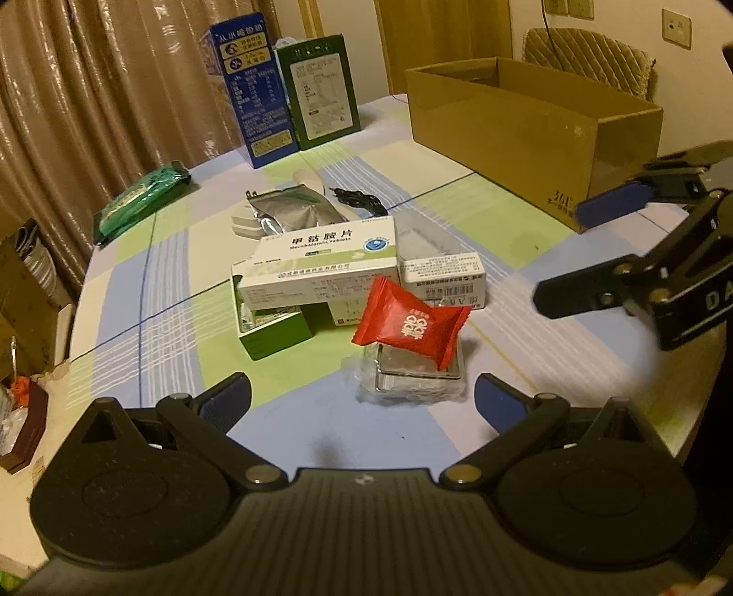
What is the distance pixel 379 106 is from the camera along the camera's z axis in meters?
0.724

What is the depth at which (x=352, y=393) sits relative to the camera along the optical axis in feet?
0.788

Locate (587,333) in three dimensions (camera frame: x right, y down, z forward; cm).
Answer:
(18.1, 3.3, 23.3)

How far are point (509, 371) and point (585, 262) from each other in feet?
0.511

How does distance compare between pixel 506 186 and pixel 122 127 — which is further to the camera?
pixel 122 127

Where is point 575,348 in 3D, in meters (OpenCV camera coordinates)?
(0.164, 0.043, 0.227)

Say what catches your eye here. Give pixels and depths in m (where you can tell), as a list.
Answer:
- red candy packet [410, 323]: 0.213 m
- silver foil pouch [287, 209]: 0.355 m
- green wipes pack [142, 197]: 0.510 m
- black cable [362, 202]
- open cardboard box [527, 124]: 0.306 m
- clear plastic box [412, 383]

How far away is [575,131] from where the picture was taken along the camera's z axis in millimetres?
254

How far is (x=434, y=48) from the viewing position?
740 mm

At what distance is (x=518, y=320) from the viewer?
0.845 feet

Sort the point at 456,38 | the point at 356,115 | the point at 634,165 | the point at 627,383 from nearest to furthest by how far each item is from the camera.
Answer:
1. the point at 627,383
2. the point at 634,165
3. the point at 356,115
4. the point at 456,38

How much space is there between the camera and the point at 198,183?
1.928 feet

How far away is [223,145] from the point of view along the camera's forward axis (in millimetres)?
1356

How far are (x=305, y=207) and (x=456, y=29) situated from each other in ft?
2.704

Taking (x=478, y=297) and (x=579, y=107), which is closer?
(x=478, y=297)

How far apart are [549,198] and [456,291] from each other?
0.615 ft

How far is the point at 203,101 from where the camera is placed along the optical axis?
1.191 m

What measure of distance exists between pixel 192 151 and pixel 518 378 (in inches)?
61.88
